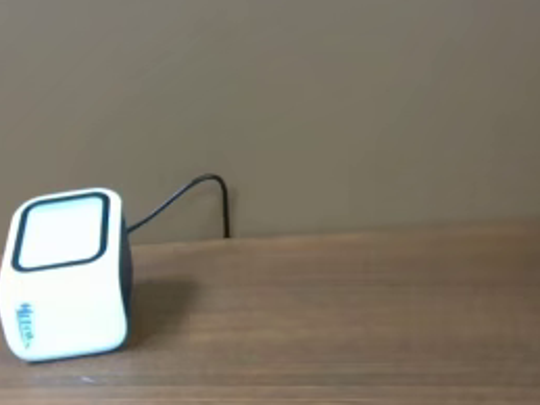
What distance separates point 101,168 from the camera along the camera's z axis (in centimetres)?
63.5

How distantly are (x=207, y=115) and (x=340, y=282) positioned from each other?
18.9 centimetres

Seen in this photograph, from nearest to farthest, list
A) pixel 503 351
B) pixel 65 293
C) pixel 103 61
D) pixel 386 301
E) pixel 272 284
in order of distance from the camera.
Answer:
pixel 503 351 < pixel 65 293 < pixel 386 301 < pixel 272 284 < pixel 103 61

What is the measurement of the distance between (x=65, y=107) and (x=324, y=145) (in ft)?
0.771

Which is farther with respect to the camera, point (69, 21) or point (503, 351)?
point (69, 21)

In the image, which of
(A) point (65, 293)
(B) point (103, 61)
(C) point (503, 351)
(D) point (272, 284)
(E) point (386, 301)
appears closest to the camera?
(C) point (503, 351)

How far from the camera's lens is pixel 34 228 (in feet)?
1.679

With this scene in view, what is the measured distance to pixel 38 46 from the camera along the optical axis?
0.595 m

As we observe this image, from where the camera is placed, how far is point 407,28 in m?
0.550

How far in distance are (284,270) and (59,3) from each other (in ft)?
0.963

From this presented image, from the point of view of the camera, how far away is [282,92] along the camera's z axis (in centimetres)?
58.4

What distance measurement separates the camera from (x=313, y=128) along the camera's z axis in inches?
23.38

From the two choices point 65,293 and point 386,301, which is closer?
point 65,293

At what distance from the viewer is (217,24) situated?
567 millimetres

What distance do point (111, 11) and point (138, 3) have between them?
0.025 metres

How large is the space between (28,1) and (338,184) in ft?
1.014

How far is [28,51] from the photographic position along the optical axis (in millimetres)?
597

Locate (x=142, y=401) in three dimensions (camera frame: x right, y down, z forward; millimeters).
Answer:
(-82, 127, 422)

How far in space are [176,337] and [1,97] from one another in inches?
11.52

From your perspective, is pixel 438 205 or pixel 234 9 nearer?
pixel 234 9

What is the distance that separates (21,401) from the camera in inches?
17.23

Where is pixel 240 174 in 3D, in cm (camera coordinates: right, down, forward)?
(-2.7, -2.5, 62.0)

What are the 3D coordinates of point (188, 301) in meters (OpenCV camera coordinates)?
(-0.066, 0.080, 0.538)
